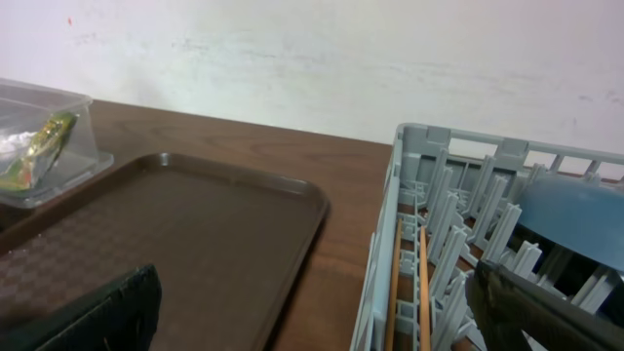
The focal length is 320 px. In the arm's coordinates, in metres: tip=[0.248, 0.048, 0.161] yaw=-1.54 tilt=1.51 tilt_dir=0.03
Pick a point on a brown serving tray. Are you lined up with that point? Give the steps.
Brown serving tray: pixel (217, 220)
Going straight down, the gripper lands: below the image
Offset right in the image ~ -0.105 m
Offset up in the image ~ 0.239 m
Image right, in the arm's axes = (cos(yaw), sin(yaw)) = (cos(-1.54), sin(-1.54)) = (0.031, -1.000)
Image up, in the arm's axes = (-sin(yaw), cos(yaw)) = (1.000, 0.031)
Move = offset right * image right + offset up * image up = -0.105 * (0.031, -1.000) + 0.239 * (1.000, 0.031) = (0.236, 0.112) m
Goal = tip + move = (0.248, 0.048) + (0.236, 0.112) = (0.484, 0.160) m
Length of the move = sqrt(0.236**2 + 0.112**2) = 0.261 m
Lined up (within 0.02 m)? 0.261 >= 0.02, so no
